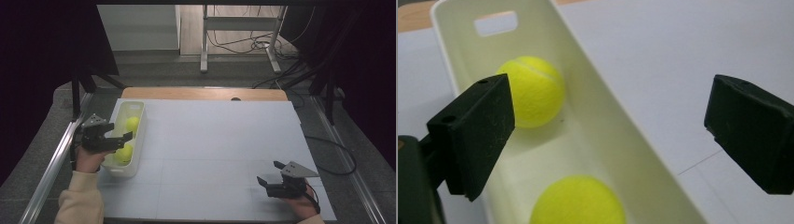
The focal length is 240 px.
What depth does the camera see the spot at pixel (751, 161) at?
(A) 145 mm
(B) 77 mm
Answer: (B)
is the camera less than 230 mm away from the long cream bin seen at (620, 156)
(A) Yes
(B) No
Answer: (A)
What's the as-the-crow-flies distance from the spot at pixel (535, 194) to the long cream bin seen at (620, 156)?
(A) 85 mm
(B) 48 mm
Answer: (A)
